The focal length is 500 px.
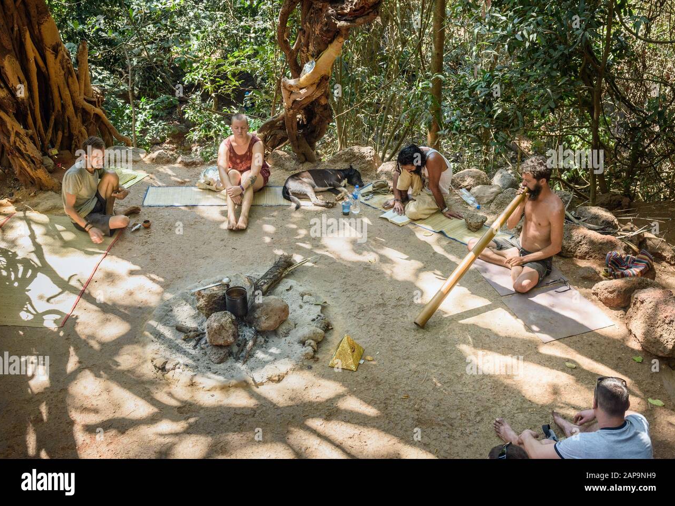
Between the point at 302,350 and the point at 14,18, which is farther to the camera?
the point at 14,18

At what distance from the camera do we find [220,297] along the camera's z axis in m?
4.06

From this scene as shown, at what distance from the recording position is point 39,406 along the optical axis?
335cm

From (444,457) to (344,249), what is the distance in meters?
2.66

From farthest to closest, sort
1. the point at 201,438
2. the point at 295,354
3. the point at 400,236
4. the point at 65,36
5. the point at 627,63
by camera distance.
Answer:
the point at 65,36 > the point at 627,63 > the point at 400,236 > the point at 295,354 > the point at 201,438

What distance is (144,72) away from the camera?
33.7ft

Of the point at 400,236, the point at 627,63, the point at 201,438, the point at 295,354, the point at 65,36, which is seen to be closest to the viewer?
the point at 201,438

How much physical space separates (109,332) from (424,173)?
3737 millimetres

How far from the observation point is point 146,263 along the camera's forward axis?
16.4 ft

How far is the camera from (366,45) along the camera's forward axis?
8436mm

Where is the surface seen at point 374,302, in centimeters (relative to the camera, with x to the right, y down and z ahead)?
(33, 44, 444)

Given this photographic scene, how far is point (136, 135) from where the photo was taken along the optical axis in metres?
9.08

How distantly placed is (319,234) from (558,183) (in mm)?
4290

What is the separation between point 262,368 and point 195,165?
4610mm

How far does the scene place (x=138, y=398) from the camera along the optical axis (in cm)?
342

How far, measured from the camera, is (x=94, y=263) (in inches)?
195

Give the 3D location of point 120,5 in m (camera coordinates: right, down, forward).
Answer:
(-3.69, -4.22, 8.48)

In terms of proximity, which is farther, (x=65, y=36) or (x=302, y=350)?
(x=65, y=36)

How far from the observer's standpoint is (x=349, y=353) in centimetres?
374

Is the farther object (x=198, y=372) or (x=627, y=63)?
(x=627, y=63)

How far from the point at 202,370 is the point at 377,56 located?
252 inches

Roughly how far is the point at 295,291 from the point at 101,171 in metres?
2.68

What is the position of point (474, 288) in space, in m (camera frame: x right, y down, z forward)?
(1.27, 0.33, 4.60)
